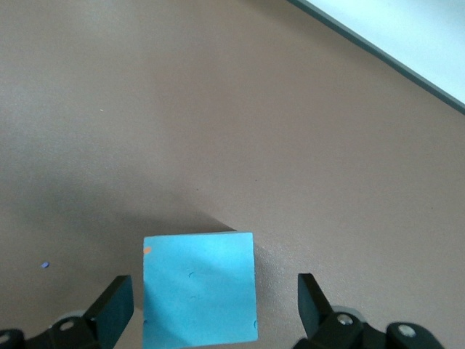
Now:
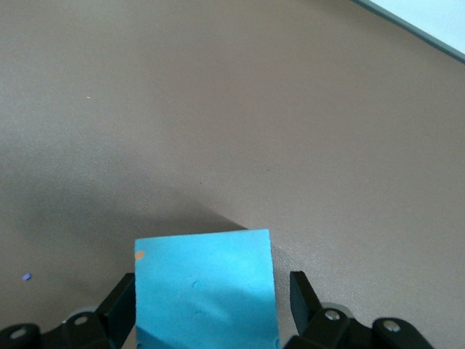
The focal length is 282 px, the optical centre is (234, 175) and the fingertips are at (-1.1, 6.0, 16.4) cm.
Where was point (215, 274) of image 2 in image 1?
[207, 267]
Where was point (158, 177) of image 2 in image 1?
[161, 182]
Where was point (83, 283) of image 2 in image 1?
[94, 272]
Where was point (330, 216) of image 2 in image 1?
[307, 222]
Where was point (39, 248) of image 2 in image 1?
[56, 241]
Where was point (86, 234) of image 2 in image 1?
[97, 230]
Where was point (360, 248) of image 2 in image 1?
[332, 250]
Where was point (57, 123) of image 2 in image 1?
[73, 132]
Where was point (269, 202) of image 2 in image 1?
[256, 208]
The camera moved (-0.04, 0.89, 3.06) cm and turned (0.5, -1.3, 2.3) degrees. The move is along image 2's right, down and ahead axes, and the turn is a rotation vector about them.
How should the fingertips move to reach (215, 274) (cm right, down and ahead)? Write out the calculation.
Match in image 1: (207, 267)
Lens distortion: small
With the camera's turn undone = (207, 267) rotated by (-0.5, 1.3, -2.3) degrees = (217, 270)
Parallax in y = 270 − 274 = -4 px, too small to triangulate
Depth ≈ 12.6 cm
Right of the camera = (x − centre x) × depth ÷ focal length = (215 − 234) × 12.6 ÷ 282 = -0.8 cm
Down from the camera = (y − centre y) × depth ÷ focal length = (274 − 175) × 12.6 ÷ 282 = 4.4 cm
From the fingertips = (right, down, depth) − fingertips = (-0.8, 4.4, 12.6) − (-1.1, 6.0, 16.4) = (0.3, -1.6, -3.8) cm
Between the fingers? no
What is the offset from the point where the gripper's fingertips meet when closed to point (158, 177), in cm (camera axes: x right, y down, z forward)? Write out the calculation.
Match in image 1: (161, 182)
Lens distortion: small
With the camera's turn undone = (161, 182) rotated by (-0.5, 1.3, -2.3) degrees = (168, 187)
Parallax in x = 168 − 158 = 10 px
Pixels from centre = 168 − 234 = -66 px
Depth = (focal length × move right − pixels from centre × move ahead) ÷ parallax = (282 × (-0.04) − (-66) × 3.06) ÷ 10 = (-11.28 − (-201.96)) ÷ 10 = 190.68 ÷ 10 = 19.1 cm
Right of the camera = (x − centre x) × depth ÷ focal length = (158 − 234) × 19.1 ÷ 282 = -5.1 cm
Down from the camera = (y − centre y) × depth ÷ focal length = (177 − 175) × 19.1 ÷ 282 = 0.1 cm
From the fingertips = (right, down, depth) − fingertips = (-5.1, 0.1, 19.1) − (-1.1, 6.0, 16.4) = (-4.0, -5.9, 2.7) cm
Between the fingers? no
